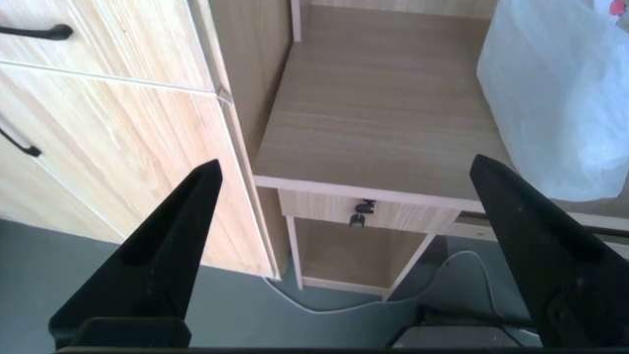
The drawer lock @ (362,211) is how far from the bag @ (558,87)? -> 0.279 metres
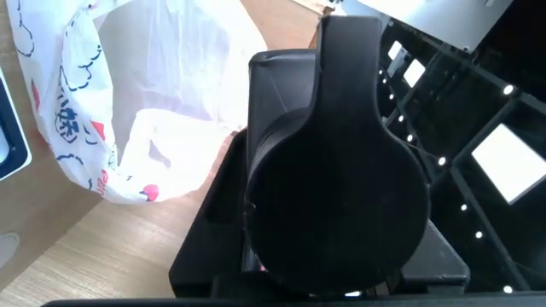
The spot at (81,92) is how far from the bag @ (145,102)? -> 0.161 metres
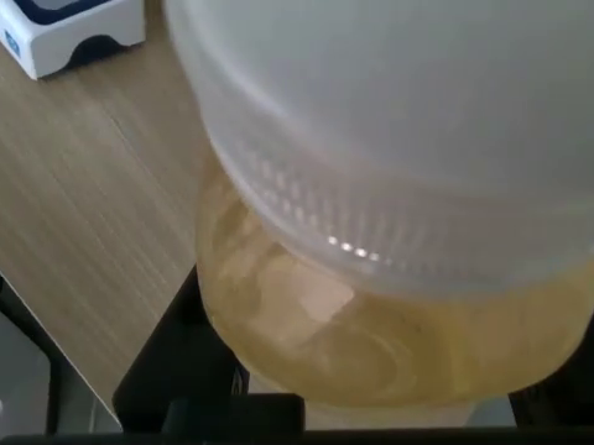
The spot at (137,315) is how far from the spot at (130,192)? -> 0.107 metres
